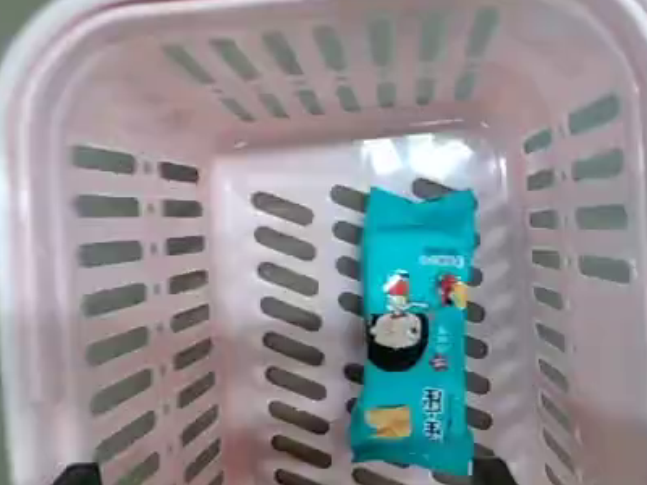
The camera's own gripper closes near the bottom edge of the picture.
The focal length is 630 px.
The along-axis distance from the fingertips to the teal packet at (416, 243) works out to 13.5cm.
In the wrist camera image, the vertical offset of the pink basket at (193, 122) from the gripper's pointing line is 9.4cm up.
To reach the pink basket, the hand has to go left.
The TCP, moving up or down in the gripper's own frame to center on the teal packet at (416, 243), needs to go 4.0cm up.
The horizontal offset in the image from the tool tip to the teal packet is 4.9cm right.
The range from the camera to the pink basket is 27.6cm.
